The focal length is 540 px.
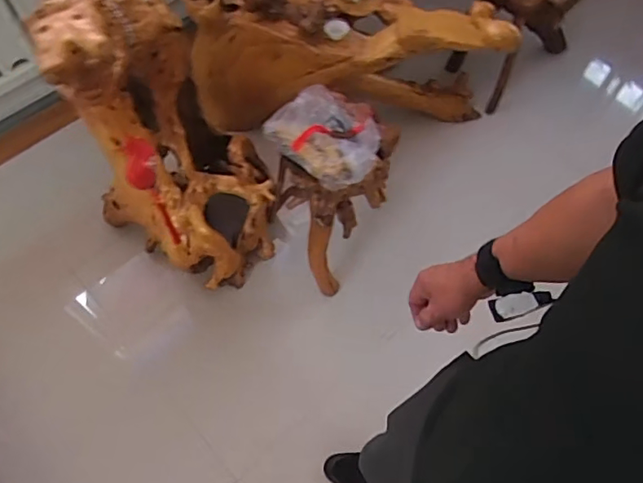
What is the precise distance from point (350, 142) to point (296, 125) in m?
0.141

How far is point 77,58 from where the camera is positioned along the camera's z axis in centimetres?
75.7

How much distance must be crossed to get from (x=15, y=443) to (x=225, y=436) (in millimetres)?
572

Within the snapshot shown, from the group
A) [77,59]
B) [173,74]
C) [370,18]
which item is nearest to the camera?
[77,59]

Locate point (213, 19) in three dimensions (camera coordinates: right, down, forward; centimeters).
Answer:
(-31.7, -65.5, 160.5)

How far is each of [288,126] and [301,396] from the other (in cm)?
75.2

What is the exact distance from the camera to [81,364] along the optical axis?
75.11 inches

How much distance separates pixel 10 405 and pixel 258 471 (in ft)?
2.480

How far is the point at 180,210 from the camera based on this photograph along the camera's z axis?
4.532ft

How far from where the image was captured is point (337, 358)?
1.594 m

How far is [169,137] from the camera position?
1353mm

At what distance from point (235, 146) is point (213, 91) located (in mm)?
361

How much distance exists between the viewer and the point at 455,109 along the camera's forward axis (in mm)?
2028

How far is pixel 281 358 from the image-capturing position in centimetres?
157.7

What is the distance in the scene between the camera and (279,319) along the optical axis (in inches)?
64.61

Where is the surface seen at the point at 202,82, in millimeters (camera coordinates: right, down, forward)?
(-372, -496, 1702)

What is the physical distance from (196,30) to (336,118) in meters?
0.571

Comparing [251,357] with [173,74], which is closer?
[173,74]

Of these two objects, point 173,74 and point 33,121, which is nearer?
point 173,74

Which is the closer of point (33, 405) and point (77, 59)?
point (77, 59)

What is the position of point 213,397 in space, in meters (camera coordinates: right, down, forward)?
(-0.297, 0.432, 1.505)

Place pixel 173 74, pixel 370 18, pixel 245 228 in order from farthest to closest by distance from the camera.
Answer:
pixel 370 18, pixel 245 228, pixel 173 74

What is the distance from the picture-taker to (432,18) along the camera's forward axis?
4.868 ft
